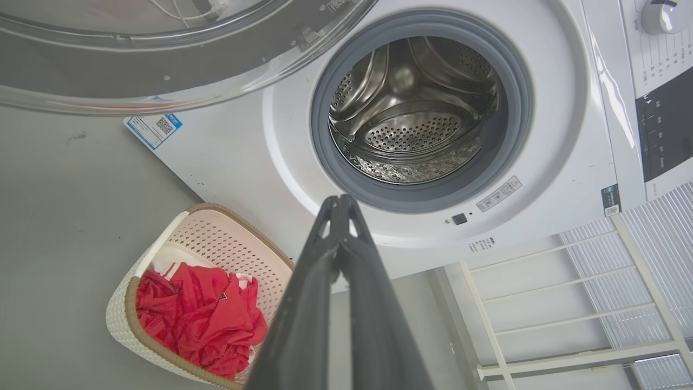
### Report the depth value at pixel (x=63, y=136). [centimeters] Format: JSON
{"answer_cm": 44.1}

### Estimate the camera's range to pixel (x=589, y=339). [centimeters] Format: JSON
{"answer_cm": 143.7}

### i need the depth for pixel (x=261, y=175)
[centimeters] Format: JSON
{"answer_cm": 51.7}

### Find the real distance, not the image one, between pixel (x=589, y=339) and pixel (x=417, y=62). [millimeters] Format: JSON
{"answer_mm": 1870}

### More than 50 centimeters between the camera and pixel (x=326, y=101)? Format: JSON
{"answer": false}

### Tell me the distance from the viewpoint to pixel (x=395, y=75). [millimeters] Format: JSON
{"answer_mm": 745}

